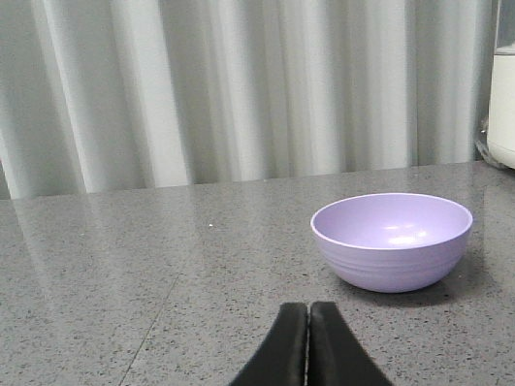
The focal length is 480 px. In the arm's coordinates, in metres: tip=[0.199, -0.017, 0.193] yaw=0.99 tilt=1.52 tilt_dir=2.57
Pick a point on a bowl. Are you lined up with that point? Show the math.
Bowl: at (393, 240)
Where the gripper would land if lowered straight down: below the image
Offset right in the image ≈ 0.074 m
Offset up in the image ≈ 0.318 m
Image right, in the arm's axes = (cos(yaw), sin(yaw)) = (cos(0.99), sin(0.99)) = (0.549, 0.836)
Image up, in the arm's axes = (-sin(yaw), cos(yaw)) = (-0.836, 0.549)
Move = offset right * image right + offset up * image up = 0.074 * (0.549, 0.836) + 0.318 * (-0.836, 0.549) = (-0.225, 0.236) m
Target = tip + move = (0.199, -0.017) + (-0.225, 0.236) = (-0.026, 0.219) m
Length of the move = sqrt((-0.225)^2 + 0.236^2) = 0.326 m
Lined up (within 0.02 m)? 0.326 >= 0.02, so no
